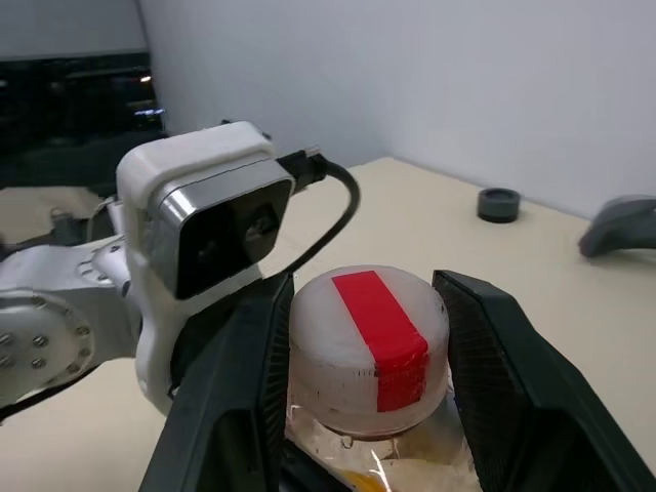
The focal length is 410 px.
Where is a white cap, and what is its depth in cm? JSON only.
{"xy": [369, 333], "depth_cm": 8.4}
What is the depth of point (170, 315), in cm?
14.3
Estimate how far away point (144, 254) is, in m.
0.124
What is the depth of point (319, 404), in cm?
8.8
